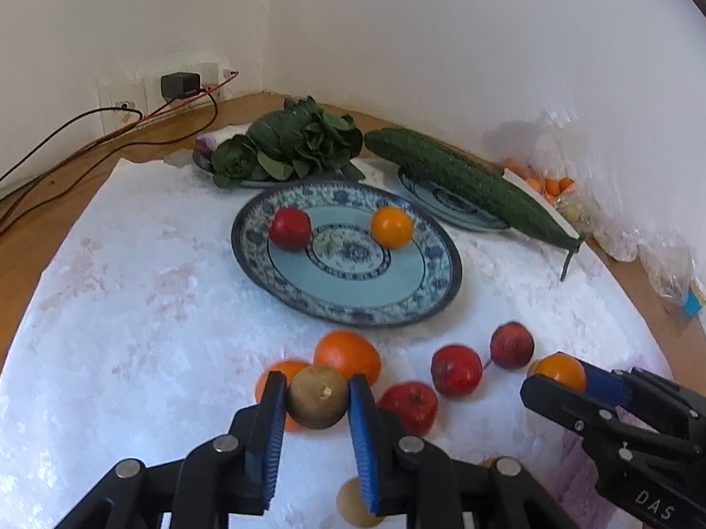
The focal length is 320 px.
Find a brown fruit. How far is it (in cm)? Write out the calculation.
Position in the image: (317, 397)
Endpoints: (318, 364), (318, 430)
Size in pixels = 430 - 364 = 66 px
True size ≈ 2.4 cm
Distance = focal length * true size / size in pixels = 320 * 2.4 / 66 = 11.6 cm
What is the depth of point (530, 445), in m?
0.153
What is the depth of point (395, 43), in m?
0.463
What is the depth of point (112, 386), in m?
0.152
